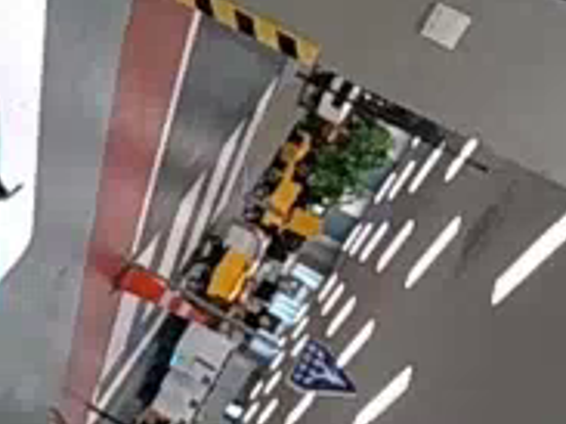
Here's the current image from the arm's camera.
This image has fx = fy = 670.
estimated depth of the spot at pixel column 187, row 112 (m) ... 4.54
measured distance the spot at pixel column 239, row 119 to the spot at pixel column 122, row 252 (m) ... 2.19
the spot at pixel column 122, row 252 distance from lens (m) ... 4.73
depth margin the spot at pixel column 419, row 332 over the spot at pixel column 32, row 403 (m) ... 1.73
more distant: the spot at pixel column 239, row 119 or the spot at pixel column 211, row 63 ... spot at pixel column 239, row 119
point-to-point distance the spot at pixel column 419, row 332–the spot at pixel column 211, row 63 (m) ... 3.08
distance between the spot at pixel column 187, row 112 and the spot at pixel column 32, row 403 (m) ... 2.28
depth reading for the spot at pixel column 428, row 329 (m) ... 5.97
